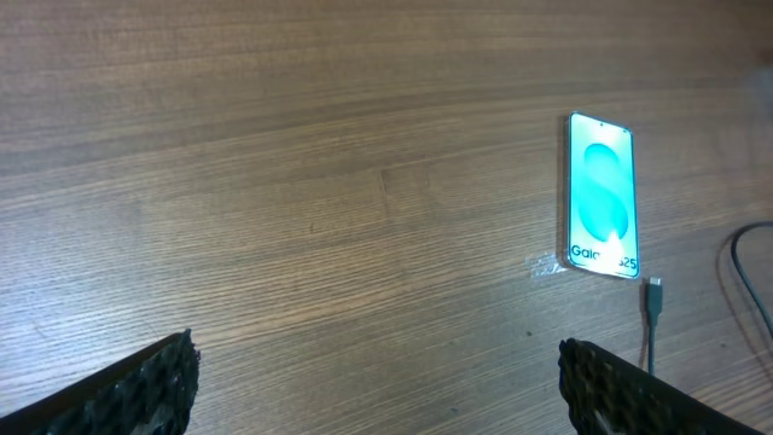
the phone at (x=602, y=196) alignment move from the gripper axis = 18.8 cm right, 6.0 cm down.
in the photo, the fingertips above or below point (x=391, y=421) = Above.
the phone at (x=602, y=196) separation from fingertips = 31.5 cm.
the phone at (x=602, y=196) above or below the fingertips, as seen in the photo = Above.
